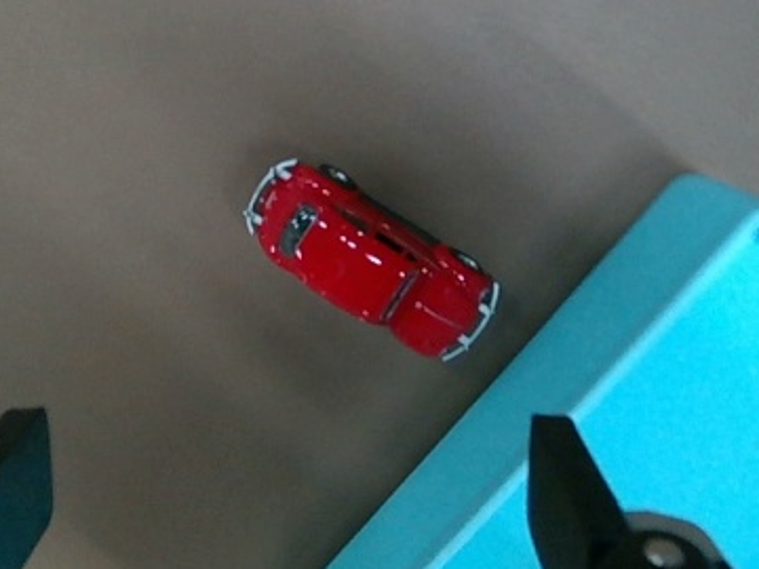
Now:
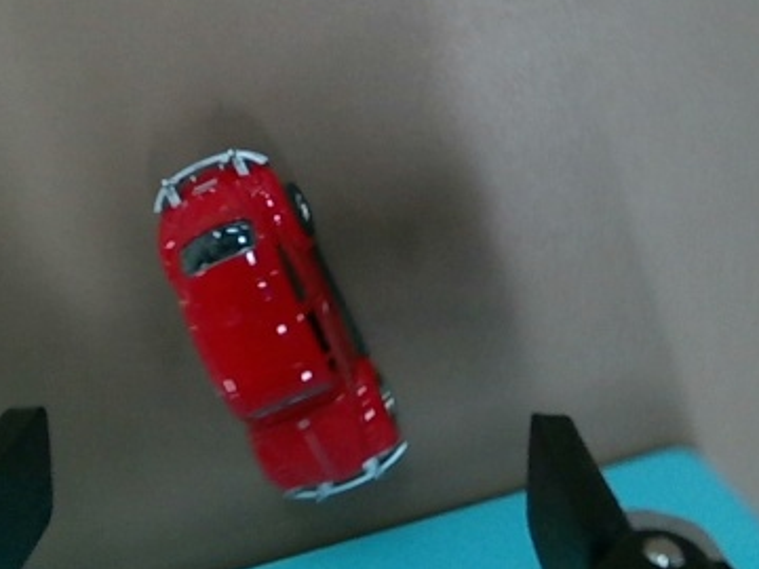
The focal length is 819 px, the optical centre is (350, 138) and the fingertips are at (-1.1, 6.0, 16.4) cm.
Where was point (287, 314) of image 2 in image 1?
[368, 245]
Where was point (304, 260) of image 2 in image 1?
[357, 206]
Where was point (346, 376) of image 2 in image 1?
[427, 259]
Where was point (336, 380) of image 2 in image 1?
[420, 265]
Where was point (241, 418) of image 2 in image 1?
[379, 324]
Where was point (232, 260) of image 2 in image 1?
[311, 232]
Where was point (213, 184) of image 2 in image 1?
[275, 194]
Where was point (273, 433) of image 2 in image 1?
[405, 322]
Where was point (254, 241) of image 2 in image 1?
[318, 214]
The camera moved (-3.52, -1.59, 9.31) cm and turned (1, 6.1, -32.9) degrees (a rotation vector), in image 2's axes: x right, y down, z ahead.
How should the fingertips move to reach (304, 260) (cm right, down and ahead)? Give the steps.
In image 1: (357, 206)
Lens distortion: small
With the camera's turn undone = (357, 206) rotated by (-1, -6.1, 32.9) degrees = (232, 188)
Parallax in x = 232 − 304 = -72 px
Pixels from centre = 232 − 350 = -118 px
Depth = (focal length × move right − pixels from centre × move ahead) / parallax = (819 × (-3.52) − (-118) × 9.31) / (-72) = (-2882.88 − (-1098.58)) / (-72) = -1784.3 / (-72) = 24.8 cm
Right of the camera = (x − centre x) × depth / focal length = (304 − 350) × 24.8 / 819 = -1.4 cm
Down from the camera = (y − centre y) × depth / focal length = (260 − 138) × 24.8 / 819 = 3.7 cm
Offset = (right, down, depth) − fingertips = (-1.4, 3.7, 24.8) − (-1.1, 6.0, 16.4) = (-0.3, -2.3, 8.4) cm
Is that point where the fingertips would close? no
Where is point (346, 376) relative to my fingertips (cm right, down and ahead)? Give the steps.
In image 1: (427, 259)
Lens distortion: small
With the camera's turn undone = (427, 259) rotated by (-1, -6.1, 32.9) degrees = (262, 271)
Parallax in y = 271 − 376 = -105 px
Pixels from centre = 271 − 138 = 133 px
Depth = (focal length × move down − pixels from centre × move ahead) / parallax = (819 × (-1.59) − 133 × 9.31) / (-105) = (-1302.21 − 1238.23) / (-105) = -2540.44 / (-105) = 24.2 cm
Right of the camera = (x − centre x) × depth / focal length = (346 − 350) × 24.2 / 819 = -0.1 cm
Down from the camera = (y − centre y) × depth / focal length = (376 − 138) × 24.2 / 819 = 7.0 cm
Offset = (right, down, depth) − fingertips = (-0.1, 7.0, 24.2) − (-1.1, 6.0, 16.4) = (1.0, 1.0, 7.8) cm
Is that point where the fingertips would close? no
